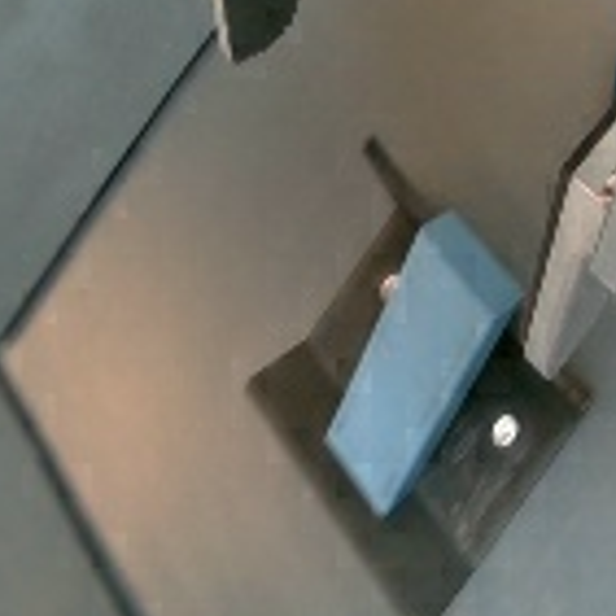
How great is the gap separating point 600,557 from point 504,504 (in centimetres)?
4.6

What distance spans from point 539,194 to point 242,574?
21.2 centimetres

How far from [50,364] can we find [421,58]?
256 millimetres

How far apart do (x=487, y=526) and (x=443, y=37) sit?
0.630 ft

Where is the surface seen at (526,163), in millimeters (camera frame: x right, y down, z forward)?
(111, -55, 337)

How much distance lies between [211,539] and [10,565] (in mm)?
106

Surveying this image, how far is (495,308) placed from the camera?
0.824ft

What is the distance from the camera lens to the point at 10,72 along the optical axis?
38.9 cm

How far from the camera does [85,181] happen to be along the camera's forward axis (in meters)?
0.413

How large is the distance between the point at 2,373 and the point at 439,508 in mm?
274

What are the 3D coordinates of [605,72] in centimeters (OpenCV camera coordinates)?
(14.9, -8.9, 32.9)

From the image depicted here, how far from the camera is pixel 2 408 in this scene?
16.41 inches

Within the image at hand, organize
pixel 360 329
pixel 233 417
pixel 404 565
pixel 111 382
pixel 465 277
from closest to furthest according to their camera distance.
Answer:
pixel 465 277
pixel 404 565
pixel 360 329
pixel 233 417
pixel 111 382

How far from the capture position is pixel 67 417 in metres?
0.411

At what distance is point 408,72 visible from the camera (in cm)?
36.5

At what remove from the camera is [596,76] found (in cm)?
33.0

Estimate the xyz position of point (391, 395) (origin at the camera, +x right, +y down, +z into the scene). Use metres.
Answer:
(0.036, 0.028, 0.292)

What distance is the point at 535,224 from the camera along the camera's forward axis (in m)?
0.332

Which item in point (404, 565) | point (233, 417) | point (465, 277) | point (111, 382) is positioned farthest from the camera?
point (111, 382)

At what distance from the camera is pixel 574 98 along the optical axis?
0.332 meters

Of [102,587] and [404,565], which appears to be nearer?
[404,565]

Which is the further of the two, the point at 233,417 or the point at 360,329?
the point at 233,417

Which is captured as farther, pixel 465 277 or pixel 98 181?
pixel 98 181
